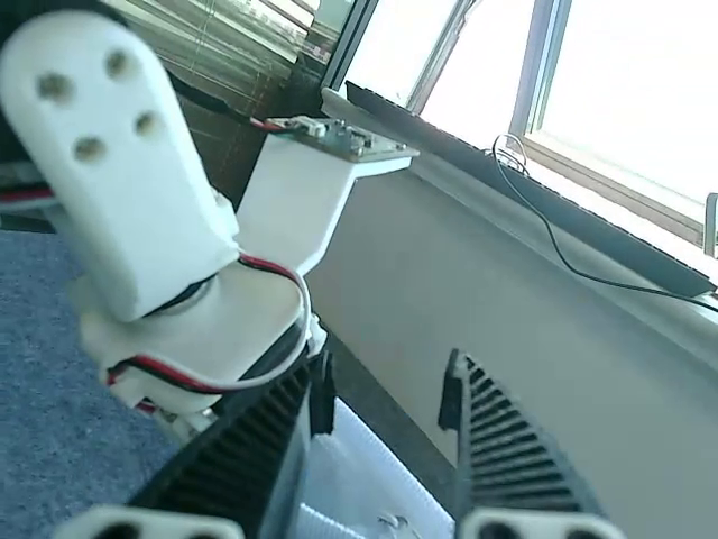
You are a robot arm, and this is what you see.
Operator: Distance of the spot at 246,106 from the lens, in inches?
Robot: It's roughly 26.6 inches from the lens.
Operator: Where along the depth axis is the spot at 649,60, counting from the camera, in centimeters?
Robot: It's roughly 73.5 centimeters from the lens.
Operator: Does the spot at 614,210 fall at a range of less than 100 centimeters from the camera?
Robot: Yes.
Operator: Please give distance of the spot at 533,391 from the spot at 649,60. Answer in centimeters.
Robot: Straight line: 55.3 centimeters.
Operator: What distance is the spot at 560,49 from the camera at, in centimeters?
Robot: About 84.3 centimeters from the camera.
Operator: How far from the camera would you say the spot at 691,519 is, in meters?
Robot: It's about 0.385 meters away.
